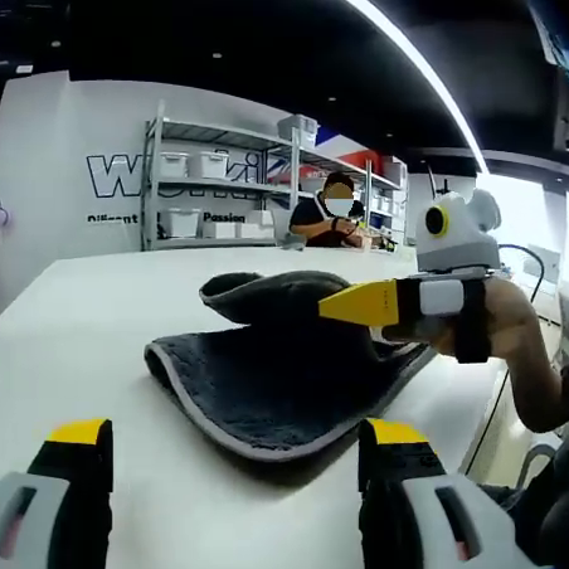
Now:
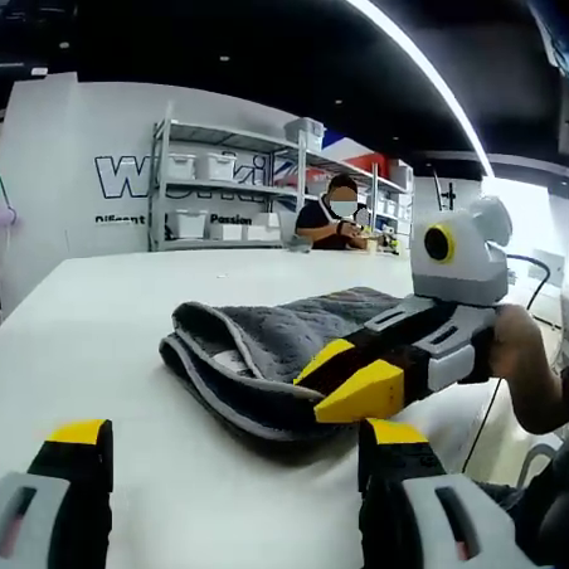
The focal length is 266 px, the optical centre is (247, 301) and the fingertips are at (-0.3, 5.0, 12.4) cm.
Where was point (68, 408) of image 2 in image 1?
[55, 414]
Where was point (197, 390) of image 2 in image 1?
[181, 404]
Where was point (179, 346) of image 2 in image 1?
[163, 353]
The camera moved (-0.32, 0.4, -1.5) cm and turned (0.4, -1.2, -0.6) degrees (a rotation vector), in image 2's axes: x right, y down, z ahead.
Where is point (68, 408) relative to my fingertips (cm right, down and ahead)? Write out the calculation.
Same point in image 1: (55, 414)
Lens distortion: too large to triangulate
Estimated depth ≈ 17.0 cm
Right of the camera ≈ -14.8 cm
Down from the camera ≈ 8.9 cm
Offset = (right, down, depth) - fingertips = (-14.8, 8.9, 17.0) - (-0.3, 5.0, 12.4) = (-14.5, 3.9, 4.6) cm
Would closing now pinch that exact spot? no
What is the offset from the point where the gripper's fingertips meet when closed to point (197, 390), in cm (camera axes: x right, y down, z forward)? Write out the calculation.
Same point in image 1: (181, 404)
Lens distortion: too large to triangulate
Estimated depth ≈ 20.1 cm
Right of the camera ≈ -4.0 cm
Down from the camera ≈ 7.1 cm
Offset = (right, down, depth) - fingertips = (-4.0, 7.1, 20.1) - (-0.3, 5.0, 12.4) = (-3.7, 2.1, 7.7) cm
Would closing now pinch that exact spot? no
